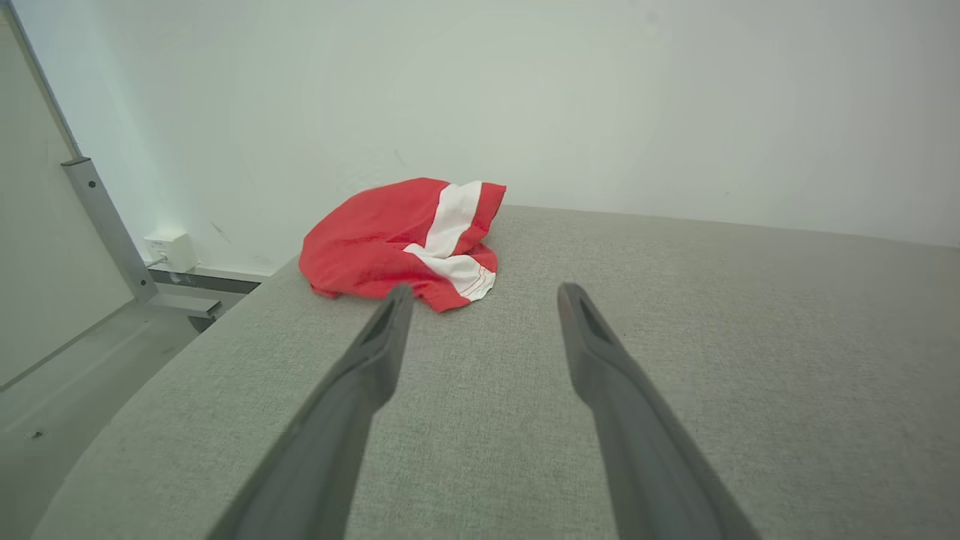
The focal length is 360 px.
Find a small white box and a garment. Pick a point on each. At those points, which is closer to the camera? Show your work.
Small white box: at (168, 242), depth ≈ 80.6 cm
Garment: at (391, 250), depth ≈ 29.7 cm
Compare the depths: 29.7 < 80.6
Closer: garment
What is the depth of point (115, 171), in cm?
75.9
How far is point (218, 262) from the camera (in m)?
0.857
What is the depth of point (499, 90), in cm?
58.7
